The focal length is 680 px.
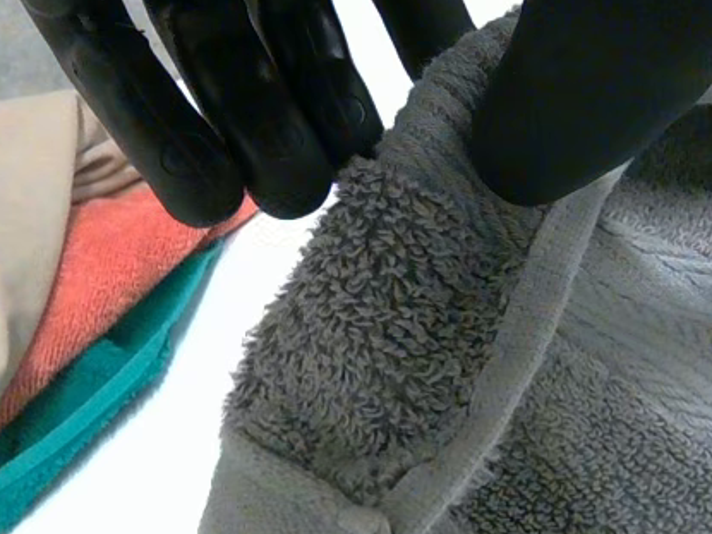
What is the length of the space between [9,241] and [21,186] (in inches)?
1.49

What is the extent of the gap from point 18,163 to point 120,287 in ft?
0.280

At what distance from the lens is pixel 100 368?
292 millimetres

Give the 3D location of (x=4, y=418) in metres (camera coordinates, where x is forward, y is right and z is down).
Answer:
(0.284, -0.146, 0.063)

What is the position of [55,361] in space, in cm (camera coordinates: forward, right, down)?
(29.1, -12.8, 4.0)

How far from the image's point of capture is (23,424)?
0.290 m

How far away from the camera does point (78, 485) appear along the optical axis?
272mm

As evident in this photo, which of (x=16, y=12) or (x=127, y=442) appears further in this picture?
(x=16, y=12)

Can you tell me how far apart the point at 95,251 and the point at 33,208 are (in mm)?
34

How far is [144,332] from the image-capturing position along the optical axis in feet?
1.018

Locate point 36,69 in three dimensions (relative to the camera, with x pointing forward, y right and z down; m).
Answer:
(0.605, -0.291, -0.180)

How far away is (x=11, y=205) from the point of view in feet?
0.997

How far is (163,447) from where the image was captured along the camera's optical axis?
270 millimetres

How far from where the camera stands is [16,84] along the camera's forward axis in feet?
1.979

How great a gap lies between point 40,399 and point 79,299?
4.6 cm

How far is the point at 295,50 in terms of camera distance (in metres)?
0.128

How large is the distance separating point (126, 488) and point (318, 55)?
200 millimetres

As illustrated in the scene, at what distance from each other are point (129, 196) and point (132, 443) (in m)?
0.139

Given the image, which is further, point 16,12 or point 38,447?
point 16,12

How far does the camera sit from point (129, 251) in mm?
317
